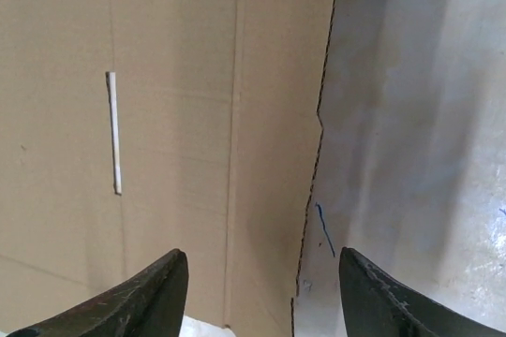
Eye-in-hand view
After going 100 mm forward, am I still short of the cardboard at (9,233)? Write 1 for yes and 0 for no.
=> 0
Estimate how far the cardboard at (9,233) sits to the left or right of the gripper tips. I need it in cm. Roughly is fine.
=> Left: 16 cm
